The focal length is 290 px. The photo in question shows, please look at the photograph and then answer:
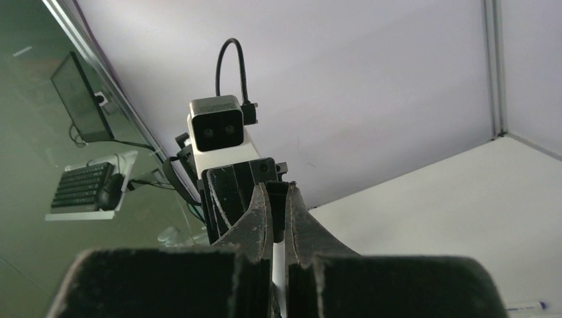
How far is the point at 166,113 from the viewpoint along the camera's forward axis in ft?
2.784

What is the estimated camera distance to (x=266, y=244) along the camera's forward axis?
7.9 centimetres

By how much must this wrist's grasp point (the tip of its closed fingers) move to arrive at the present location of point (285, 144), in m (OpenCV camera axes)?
(0.010, -0.065, 0.765)

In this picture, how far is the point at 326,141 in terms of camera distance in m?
0.917

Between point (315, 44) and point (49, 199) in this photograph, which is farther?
point (49, 199)

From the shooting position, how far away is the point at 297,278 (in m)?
0.046

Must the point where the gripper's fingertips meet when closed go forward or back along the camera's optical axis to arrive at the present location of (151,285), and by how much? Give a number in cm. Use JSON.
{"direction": "back", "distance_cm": 11.8}

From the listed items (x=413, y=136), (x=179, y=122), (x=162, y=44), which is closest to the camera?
(x=162, y=44)

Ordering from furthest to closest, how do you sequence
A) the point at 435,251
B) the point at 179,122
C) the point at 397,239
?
the point at 179,122, the point at 397,239, the point at 435,251

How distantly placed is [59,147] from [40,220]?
1.289 ft

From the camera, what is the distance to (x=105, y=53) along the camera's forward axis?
766 millimetres

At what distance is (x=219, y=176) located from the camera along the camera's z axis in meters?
0.223

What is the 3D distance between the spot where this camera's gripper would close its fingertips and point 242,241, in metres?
0.070

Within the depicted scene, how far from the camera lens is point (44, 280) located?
1336mm

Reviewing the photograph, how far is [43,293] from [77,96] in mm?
1219

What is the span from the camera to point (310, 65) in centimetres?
81.1

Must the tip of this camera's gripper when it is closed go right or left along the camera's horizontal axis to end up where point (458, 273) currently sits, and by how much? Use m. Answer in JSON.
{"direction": "right", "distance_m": 0.022}

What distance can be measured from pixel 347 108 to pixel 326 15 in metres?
0.268

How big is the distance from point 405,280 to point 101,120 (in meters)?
0.787

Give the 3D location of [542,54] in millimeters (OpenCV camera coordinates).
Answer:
(617, -249, 674)

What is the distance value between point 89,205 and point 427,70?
3.436ft

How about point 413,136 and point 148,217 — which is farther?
point 148,217

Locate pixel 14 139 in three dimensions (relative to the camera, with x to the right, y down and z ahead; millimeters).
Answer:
(-970, -71, 1020)

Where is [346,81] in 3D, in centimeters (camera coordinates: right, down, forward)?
(18.4, -22.8, 83.6)

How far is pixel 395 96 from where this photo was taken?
2.837ft

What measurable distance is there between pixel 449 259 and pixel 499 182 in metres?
0.881

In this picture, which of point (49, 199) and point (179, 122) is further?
point (49, 199)
